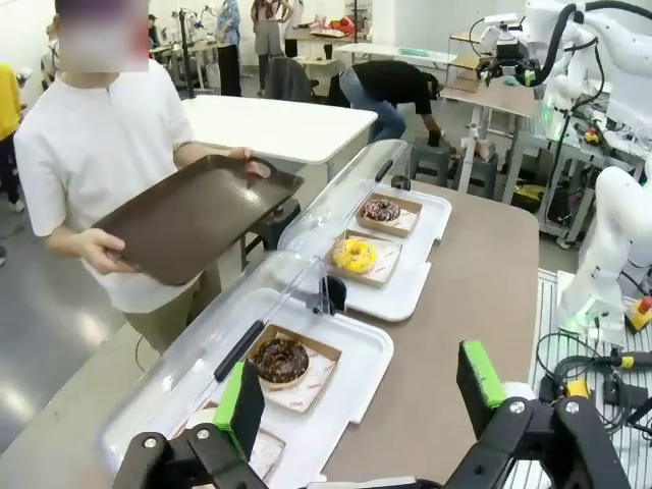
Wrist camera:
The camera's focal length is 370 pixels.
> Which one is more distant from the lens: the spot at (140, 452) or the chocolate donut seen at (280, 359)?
the chocolate donut seen at (280, 359)
